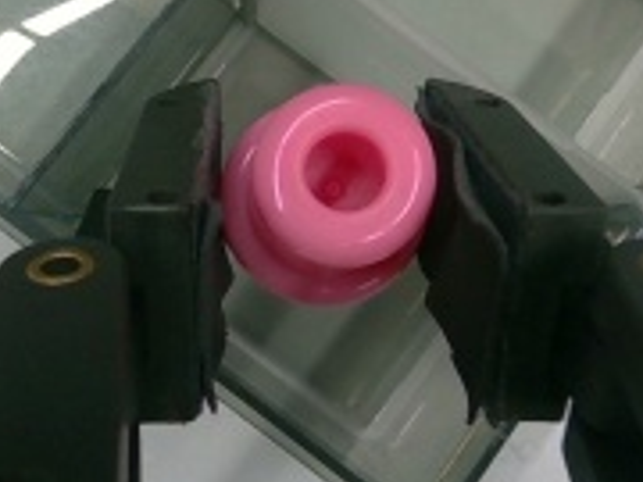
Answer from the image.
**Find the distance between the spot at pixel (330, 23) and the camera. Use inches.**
4.3

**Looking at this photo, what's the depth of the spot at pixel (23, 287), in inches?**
2.6

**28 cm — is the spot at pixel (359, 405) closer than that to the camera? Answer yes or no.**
Yes

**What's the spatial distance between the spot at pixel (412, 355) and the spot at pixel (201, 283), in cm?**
6.9

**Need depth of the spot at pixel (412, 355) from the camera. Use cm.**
13.7

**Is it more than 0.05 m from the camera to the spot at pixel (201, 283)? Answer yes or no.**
Yes

